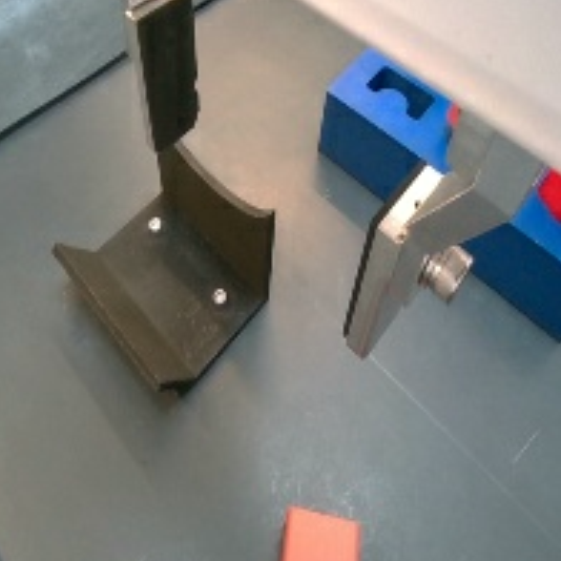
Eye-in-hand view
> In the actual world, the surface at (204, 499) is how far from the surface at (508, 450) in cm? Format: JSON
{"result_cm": 20.2}
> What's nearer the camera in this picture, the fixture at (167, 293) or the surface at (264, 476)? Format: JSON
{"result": "surface at (264, 476)"}
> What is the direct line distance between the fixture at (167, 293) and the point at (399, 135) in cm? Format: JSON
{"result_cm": 20.4}
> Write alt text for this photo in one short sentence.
A robot gripper's open jaws above a grey surface with a dark bracket, a blue block and an orange-red block.
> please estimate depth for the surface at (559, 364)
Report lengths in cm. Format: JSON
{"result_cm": 34.1}
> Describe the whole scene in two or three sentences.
Two metal gripper jaws with dark pads reach into view over a smooth grey surface. A dark bracket with a curved upright side is fixed down with two screws on the left, and a blue block with a cutout in its top sits at the upper right, partly hidden by the gripper. Part of an orange-red block shows at the bottom edge.
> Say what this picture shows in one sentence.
It shows a close view from a gripper's camera of a grey work surface holding a dark screwed-down bracket, a blue block with a cutout, and a partly visible orange-red block.
